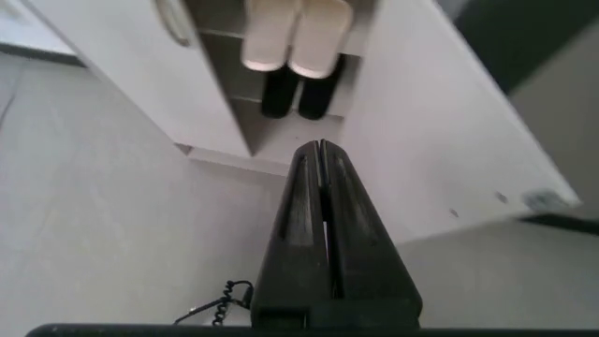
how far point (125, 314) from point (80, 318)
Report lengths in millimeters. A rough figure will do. 121 mm
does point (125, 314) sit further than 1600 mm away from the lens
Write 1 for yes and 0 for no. 0
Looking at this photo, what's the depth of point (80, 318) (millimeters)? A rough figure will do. 825 mm
